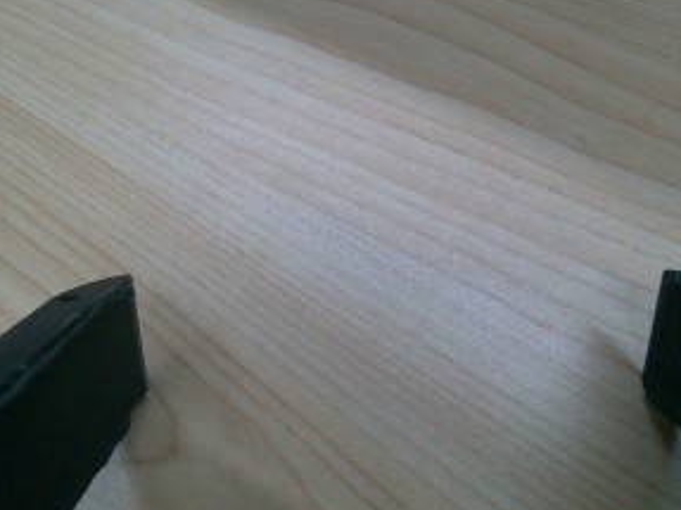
The difference in camera distance, pixel <440, 236> minus pixel <245, 489>, is 22mm.
The camera is separated from pixel <425, 32> by 138mm.
Of the two, pixel <594, 354> and pixel <584, 100>, the one nearest the camera is pixel <594, 354>.
The estimated distance from pixel <245, 489> to pixel <440, 236> is 62mm.
Of pixel <563, 93> and pixel <174, 347>, the camera is closer to pixel <174, 347>.
